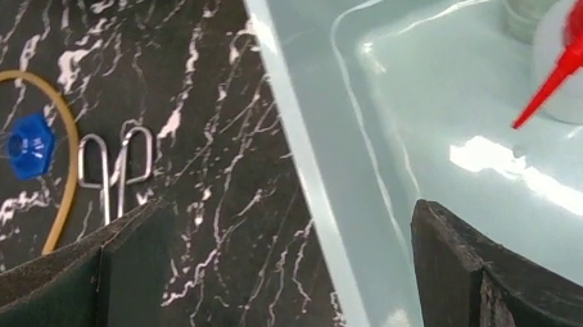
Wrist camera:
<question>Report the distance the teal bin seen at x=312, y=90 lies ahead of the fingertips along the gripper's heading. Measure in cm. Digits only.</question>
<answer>14.1</answer>
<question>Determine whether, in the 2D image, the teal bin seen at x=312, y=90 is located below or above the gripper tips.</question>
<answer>Above</answer>
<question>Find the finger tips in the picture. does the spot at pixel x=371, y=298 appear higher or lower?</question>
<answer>Lower</answer>
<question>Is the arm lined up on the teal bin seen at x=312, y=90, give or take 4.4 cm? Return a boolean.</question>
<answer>False</answer>
